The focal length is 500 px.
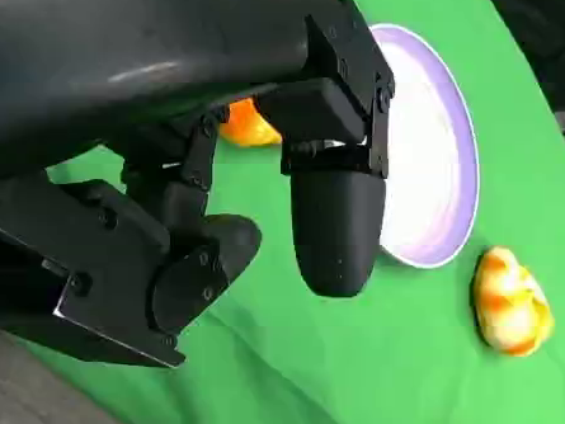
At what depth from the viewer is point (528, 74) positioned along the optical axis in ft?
2.147

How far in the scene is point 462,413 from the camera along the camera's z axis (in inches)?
16.49

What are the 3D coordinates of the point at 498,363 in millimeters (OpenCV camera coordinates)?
(210, 148, 473)

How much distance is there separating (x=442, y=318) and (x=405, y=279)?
2.34 inches

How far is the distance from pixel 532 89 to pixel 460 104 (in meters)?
0.274

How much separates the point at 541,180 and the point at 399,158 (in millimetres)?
316

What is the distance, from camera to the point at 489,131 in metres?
0.542

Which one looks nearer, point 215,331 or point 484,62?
point 215,331

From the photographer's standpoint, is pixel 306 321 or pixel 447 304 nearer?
pixel 306 321

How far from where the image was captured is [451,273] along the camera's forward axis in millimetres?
442

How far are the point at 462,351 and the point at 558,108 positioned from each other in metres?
0.843

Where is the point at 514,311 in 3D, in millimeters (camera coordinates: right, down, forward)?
(206, 89, 430)

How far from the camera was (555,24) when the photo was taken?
93.9 cm

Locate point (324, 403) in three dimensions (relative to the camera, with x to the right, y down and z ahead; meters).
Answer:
(0.027, 0.122, 0.318)

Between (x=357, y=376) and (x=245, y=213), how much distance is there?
5.50 inches

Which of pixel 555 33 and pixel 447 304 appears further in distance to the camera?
pixel 555 33

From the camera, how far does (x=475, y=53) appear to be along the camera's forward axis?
21.59 inches

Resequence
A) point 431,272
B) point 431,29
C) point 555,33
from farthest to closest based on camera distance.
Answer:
point 555,33 → point 431,29 → point 431,272

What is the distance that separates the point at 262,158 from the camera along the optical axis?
1.040 ft

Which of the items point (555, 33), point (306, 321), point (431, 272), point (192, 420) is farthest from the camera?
point (555, 33)

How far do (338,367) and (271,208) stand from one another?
0.115 m

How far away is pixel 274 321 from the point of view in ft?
0.993

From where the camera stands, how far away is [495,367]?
1.534 feet
